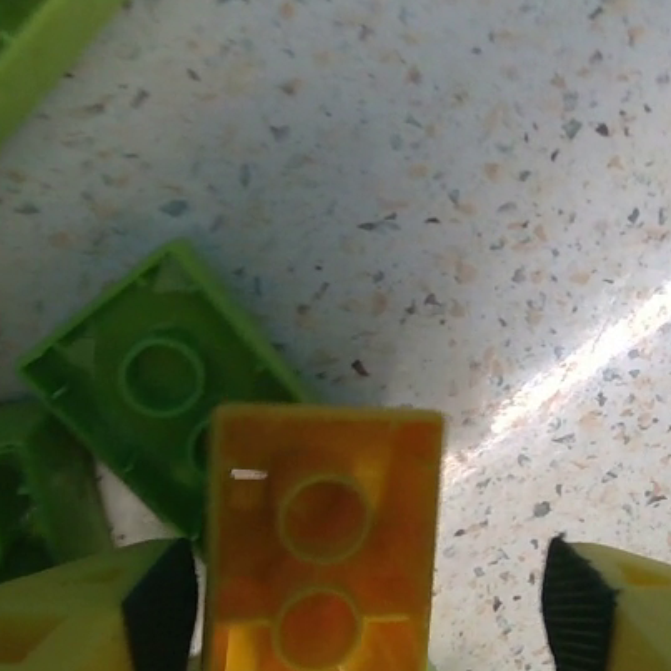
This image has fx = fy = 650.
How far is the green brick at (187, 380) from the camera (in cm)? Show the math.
True span ≈ 3.2 cm
Endpoints: (99, 458), (251, 325)
Apparent span = √((251 − 99)² + (458 − 325)²) = 202 px
Distance = focal length × true span / apparent span = 650 × 3.2 / 202 = 10.3 cm
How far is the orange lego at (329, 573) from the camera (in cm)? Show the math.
True span ≈ 3.0 cm
Endpoints: (210, 568), (431, 578)
Apparent span = √((431 − 210)² + (578 − 568)²) = 221 px
Distance = focal length × true span / apparent span = 650 × 3.0 / 221 = 8.8 cm
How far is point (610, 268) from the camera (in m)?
0.12
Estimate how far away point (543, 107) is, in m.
0.11
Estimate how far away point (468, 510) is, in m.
0.13
